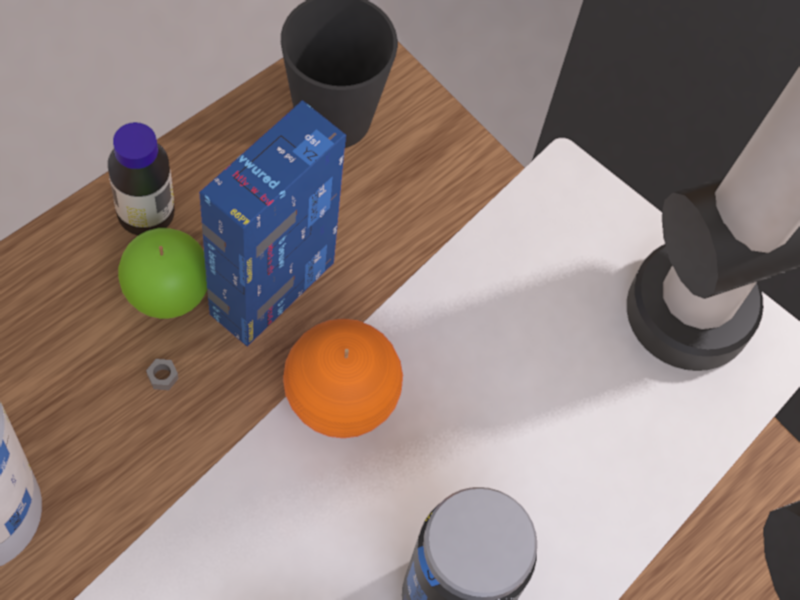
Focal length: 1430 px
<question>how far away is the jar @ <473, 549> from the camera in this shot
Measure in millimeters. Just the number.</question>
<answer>847</answer>
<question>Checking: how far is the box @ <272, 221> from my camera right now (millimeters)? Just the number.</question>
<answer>912</answer>
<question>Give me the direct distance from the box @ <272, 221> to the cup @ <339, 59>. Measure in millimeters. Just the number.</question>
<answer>248</answer>
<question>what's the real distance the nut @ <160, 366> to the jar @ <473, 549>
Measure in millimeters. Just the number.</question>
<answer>296</answer>
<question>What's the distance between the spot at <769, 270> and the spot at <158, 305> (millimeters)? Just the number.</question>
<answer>418</answer>
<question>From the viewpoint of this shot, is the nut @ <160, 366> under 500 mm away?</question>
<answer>No.</answer>
